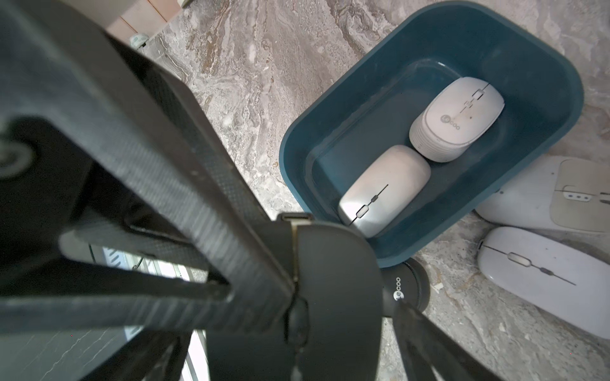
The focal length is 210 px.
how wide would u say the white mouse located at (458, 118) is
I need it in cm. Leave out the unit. 5.7
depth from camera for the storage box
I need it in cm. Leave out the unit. 24.9
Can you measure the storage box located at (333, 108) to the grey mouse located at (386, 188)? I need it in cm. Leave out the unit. 10.4
